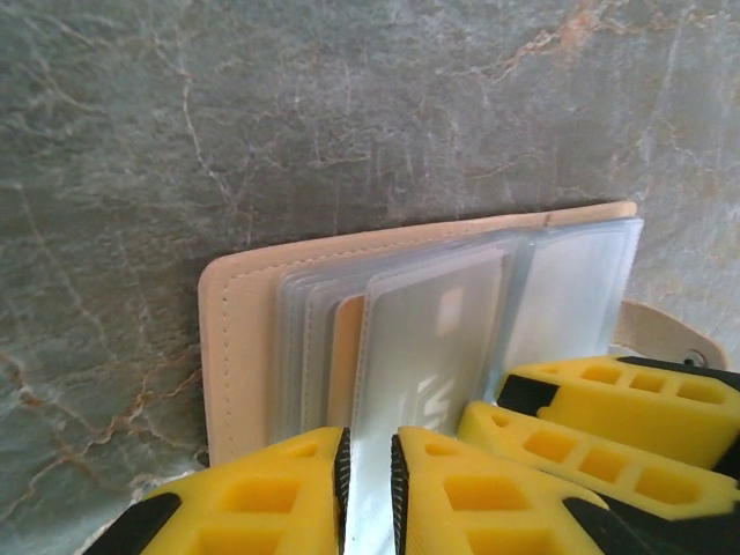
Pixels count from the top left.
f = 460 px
- depth from camera for point (511,510)
a: 0.216 metres
b: 0.119 metres
c: 0.066 metres
- c
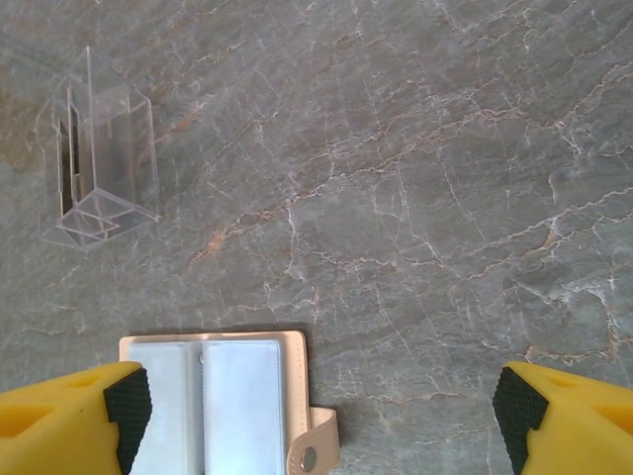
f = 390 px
- depth from camera for point (116,125)
a: 0.212 metres
b: 0.307 metres
- b
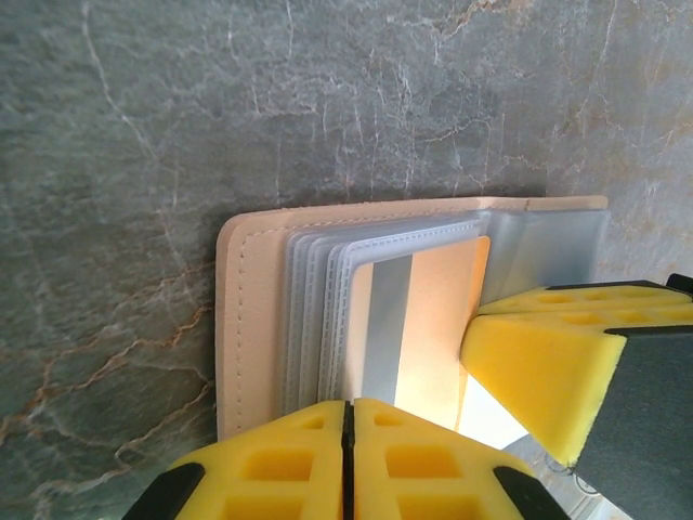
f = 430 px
- depth from camera for point (546,178)
a: 0.154 metres
b: 0.091 metres
c: 0.054 metres
- a
